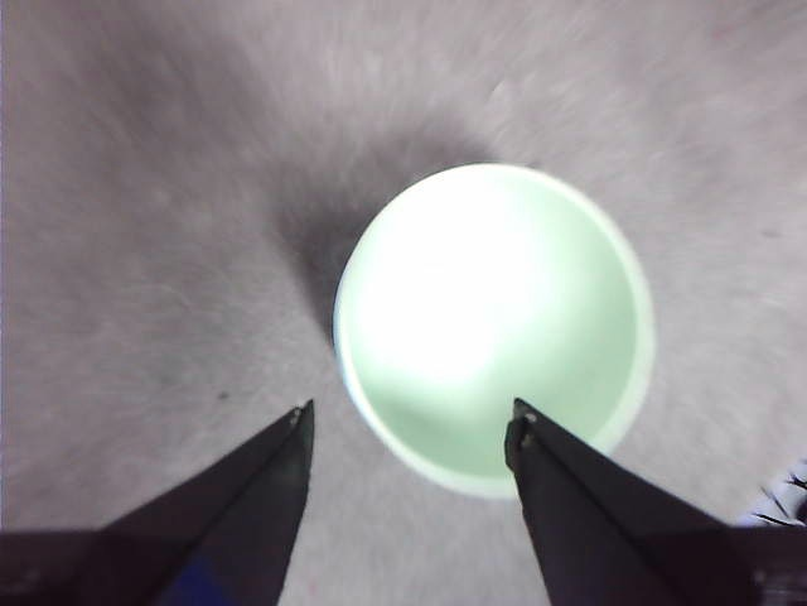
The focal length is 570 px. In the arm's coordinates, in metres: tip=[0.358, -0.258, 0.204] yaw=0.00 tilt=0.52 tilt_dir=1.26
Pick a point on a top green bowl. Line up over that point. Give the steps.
Top green bowl: pixel (492, 322)
Spot straight below the gripper: (355, 407)
Error right in the picture ≈ 0.075 m
Error up in the picture ≈ 0.045 m
Picture right, in the arm's axes = (cos(yaw), sin(yaw)) = (cos(0.00), sin(0.00)) = (1.000, 0.000)
Picture up, in the arm's axes = (-sin(yaw), cos(yaw)) = (0.000, 1.000)
Move = error right × picture right + error up × picture up = 0.075 × (1.000, 0.000) + 0.045 × (0.000, 1.000) = (0.075, 0.045) m
New position = tip + move = (0.358, -0.258) + (0.075, 0.045) = (0.433, -0.213) m
Length of the move = √(0.075² + 0.045²) = 0.087 m
Already lined up (within 0.02 m)? 0.087 ≥ 0.02, so no
